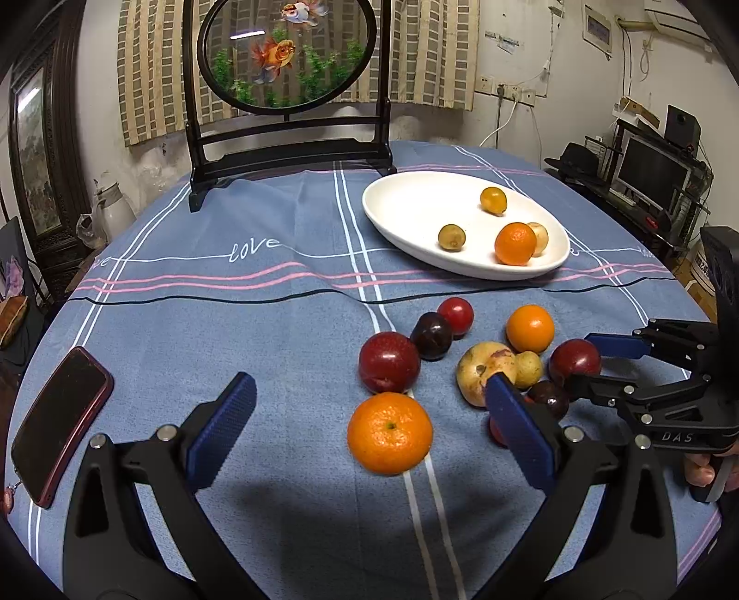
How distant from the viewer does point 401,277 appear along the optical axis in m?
0.256

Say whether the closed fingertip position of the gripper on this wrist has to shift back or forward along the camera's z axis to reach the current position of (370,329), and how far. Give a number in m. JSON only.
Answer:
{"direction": "forward", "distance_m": 0.074}

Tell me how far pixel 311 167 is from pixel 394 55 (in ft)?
2.351

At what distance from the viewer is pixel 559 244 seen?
27.9cm

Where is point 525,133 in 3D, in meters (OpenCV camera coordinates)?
(0.755, -0.773, 1.060)

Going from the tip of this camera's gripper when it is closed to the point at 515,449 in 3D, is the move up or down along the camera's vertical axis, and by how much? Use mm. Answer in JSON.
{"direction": "down", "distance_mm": 19}

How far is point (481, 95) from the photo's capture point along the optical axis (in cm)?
94.8

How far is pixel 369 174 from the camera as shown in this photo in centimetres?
48.5

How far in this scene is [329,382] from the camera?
0.177m

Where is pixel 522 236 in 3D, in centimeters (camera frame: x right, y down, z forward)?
(14.7, -5.5, 24.3)

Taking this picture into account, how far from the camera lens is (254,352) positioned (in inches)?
7.54

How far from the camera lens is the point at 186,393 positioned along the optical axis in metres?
0.159

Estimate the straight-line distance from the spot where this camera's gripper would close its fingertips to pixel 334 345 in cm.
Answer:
7.5

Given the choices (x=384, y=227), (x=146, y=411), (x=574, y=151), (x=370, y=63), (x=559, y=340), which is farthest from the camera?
(x=574, y=151)

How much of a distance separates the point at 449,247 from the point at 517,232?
7.2 cm

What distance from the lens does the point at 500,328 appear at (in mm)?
214

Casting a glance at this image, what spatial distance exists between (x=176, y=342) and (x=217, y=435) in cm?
16.1

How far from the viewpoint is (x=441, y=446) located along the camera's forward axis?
14.3cm

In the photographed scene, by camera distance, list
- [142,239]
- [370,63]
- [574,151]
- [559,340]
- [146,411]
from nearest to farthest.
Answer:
[146,411] → [559,340] → [142,239] → [370,63] → [574,151]

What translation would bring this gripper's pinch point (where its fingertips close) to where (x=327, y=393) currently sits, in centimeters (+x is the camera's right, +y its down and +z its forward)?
(-2.7, 2.8, 4.0)

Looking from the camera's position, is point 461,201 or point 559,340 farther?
point 461,201

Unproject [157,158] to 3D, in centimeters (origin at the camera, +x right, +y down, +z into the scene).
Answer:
(-94.0, -59.6, 88.9)

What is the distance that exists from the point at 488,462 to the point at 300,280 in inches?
7.77

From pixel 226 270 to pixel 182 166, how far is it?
3.582 ft

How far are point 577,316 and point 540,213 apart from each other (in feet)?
0.606

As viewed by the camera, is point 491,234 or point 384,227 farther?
point 491,234

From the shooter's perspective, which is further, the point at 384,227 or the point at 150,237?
the point at 150,237
